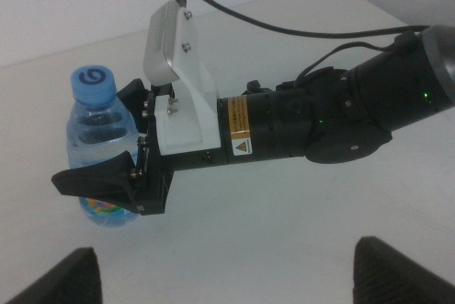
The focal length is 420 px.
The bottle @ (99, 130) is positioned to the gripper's left.
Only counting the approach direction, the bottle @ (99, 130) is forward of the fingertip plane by 20.9 cm.
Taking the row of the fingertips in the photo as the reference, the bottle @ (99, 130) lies above it.
